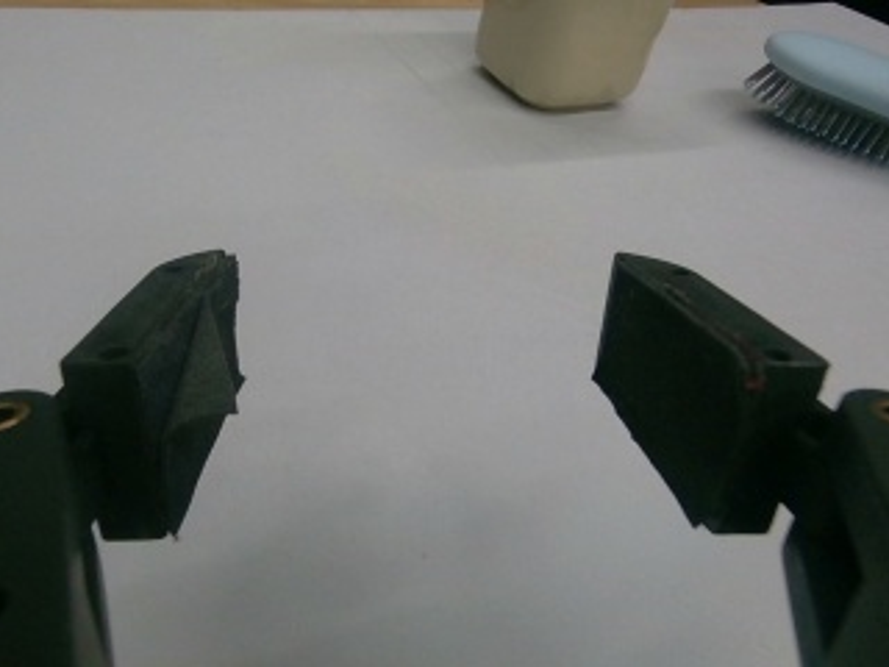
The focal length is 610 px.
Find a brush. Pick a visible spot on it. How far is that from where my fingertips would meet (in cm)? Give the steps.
Where the fingertips would meet: pixel (416, 307), depth ≈ 10.8 cm
Brush: pixel (845, 93), depth ≈ 34.2 cm
Forward = object depth - fingertip depth = 34.2 - 10.8 = 23.4 cm
Right of the fingertips ≈ 25.6 cm
Down from the fingertips ≈ -13.3 cm
Distance = √(forward² + right² + down²) = √(23.4² + 25.6² + (-13.3)²) = 37.1 cm
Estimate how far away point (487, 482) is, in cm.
16.4
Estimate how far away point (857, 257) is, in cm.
27.3
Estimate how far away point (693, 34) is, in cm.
48.6
